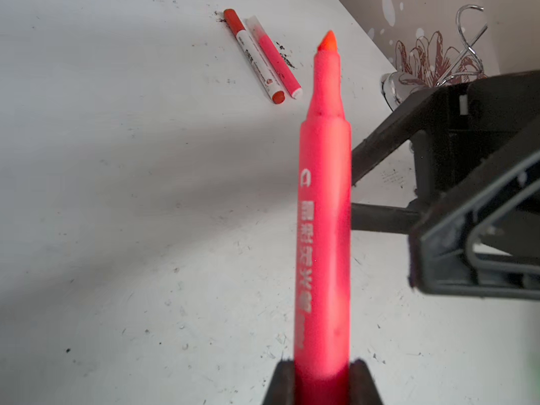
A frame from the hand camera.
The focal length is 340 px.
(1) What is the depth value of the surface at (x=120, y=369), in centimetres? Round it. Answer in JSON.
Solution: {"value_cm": 22}
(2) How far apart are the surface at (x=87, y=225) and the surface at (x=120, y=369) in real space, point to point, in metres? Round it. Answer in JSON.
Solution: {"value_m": 0.09}
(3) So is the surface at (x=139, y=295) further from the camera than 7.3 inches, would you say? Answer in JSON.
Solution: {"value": true}
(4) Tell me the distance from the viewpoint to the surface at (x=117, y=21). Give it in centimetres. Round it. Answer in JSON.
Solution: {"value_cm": 36}
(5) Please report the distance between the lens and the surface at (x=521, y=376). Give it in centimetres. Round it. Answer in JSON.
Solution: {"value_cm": 34}
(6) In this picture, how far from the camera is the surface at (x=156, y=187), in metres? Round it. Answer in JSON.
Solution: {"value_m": 0.28}
